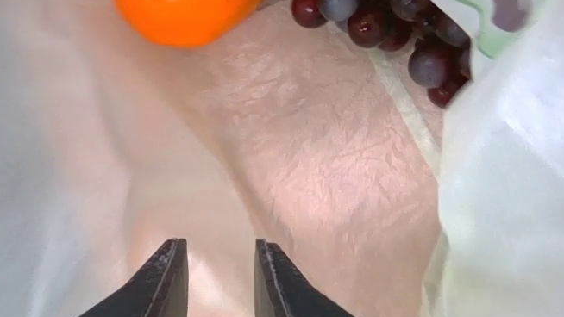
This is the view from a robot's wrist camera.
### What's the distance to point (228, 266) from the camera position, in metres?
0.324 meters.

### From this vantage point, how far off is point (79, 135), in metres?
0.343 meters.

### What is the depth value of point (366, 216), in metres?
0.305 meters.

### From where this photo was taken, how far away is point (417, 246), in metres?
0.300 meters.

### the camera and point (66, 96) less than 0.2 meters apart?
No.

### Point (417, 246) from point (79, 135), distance, in metres?
0.213 meters.

